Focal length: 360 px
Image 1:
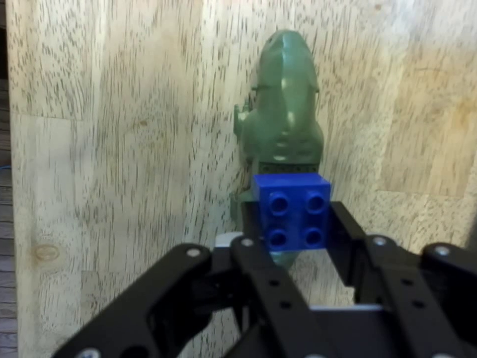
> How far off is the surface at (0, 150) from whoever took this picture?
41.9 in.
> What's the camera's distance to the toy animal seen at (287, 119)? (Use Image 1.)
7.0 in.
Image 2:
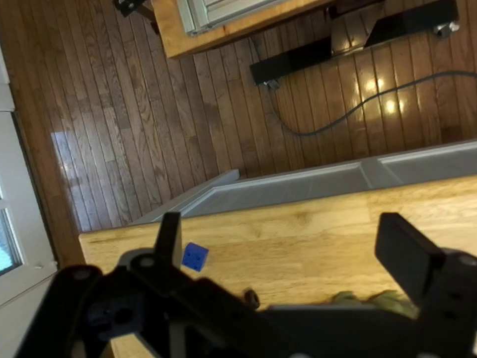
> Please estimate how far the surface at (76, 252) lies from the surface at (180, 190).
26.7 in.
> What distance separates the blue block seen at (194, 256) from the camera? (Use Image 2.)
21.1 in.
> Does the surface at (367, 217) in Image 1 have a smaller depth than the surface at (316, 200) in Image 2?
Yes.
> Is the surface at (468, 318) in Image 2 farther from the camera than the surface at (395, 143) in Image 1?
No.
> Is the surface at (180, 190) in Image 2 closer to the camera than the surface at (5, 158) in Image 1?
No.
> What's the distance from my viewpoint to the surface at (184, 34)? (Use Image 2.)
21.6 in.
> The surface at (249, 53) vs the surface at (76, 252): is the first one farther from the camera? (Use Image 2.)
No.
